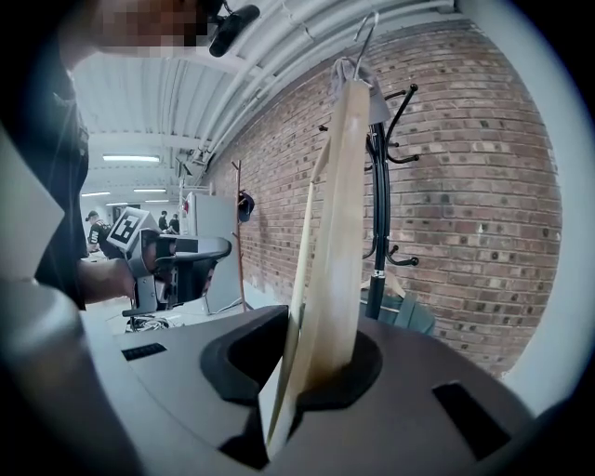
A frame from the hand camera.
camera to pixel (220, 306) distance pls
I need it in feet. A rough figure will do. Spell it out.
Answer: Five feet
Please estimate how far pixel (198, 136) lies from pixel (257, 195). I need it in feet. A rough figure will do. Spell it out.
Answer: Seven feet
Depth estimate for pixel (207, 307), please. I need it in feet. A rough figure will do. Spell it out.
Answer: Five feet
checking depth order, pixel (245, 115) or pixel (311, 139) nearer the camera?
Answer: Pixel (311, 139)
